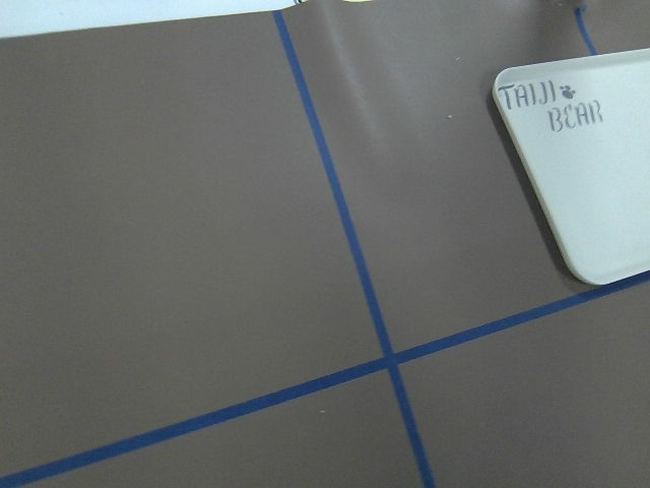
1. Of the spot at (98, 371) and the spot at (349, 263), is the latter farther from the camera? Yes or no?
Yes
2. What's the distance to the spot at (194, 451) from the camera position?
37.0 cm
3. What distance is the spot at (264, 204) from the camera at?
44.7 cm
